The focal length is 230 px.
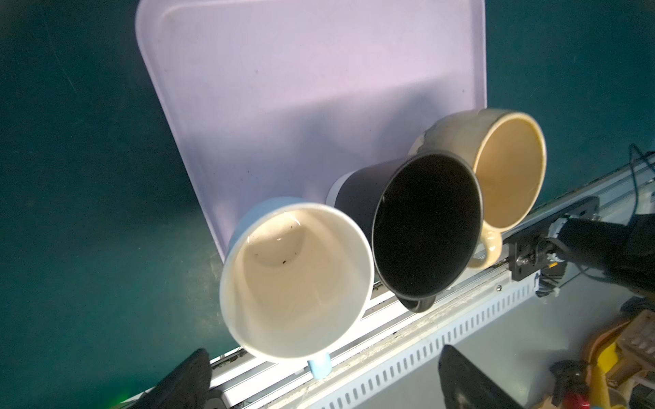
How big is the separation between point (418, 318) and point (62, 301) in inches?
13.81

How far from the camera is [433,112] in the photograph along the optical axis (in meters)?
0.246

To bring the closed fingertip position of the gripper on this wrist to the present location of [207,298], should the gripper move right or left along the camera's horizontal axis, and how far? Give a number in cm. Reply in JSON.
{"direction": "left", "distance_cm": 10.4}

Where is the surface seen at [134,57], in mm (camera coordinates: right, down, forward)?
(-130, -106, 157)

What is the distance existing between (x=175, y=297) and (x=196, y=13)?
0.204 metres

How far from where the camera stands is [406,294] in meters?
0.145

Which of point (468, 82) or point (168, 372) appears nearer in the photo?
point (168, 372)

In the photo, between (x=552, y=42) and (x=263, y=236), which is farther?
(x=552, y=42)

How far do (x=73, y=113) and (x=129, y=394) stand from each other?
21.4 cm

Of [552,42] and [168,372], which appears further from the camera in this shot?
[552,42]

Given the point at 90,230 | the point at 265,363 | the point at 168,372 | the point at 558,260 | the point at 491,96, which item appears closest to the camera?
the point at 90,230

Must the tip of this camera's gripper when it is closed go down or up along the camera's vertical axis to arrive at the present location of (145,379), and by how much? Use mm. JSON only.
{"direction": "down", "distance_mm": 78}

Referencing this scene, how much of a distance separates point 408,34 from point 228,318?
26.8cm

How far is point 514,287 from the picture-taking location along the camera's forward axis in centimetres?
35.7

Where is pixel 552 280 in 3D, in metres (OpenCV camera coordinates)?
(0.382, 0.090, 0.380)

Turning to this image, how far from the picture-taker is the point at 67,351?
0.177 meters

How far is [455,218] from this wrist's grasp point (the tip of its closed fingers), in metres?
0.140

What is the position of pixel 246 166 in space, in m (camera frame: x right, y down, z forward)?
(-0.066, -0.043, 0.193)

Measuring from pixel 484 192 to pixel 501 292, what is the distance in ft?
0.709

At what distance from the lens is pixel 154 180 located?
174mm

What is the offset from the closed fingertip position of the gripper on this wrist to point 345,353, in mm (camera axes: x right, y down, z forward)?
(27, 95, 177)

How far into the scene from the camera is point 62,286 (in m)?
0.169

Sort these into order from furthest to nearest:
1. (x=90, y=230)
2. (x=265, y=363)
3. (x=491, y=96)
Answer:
(x=491, y=96) > (x=265, y=363) > (x=90, y=230)

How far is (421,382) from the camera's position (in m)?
0.328

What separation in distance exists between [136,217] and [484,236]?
282mm

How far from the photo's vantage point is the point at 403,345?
30.0 centimetres

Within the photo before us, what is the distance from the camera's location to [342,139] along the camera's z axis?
0.217 metres
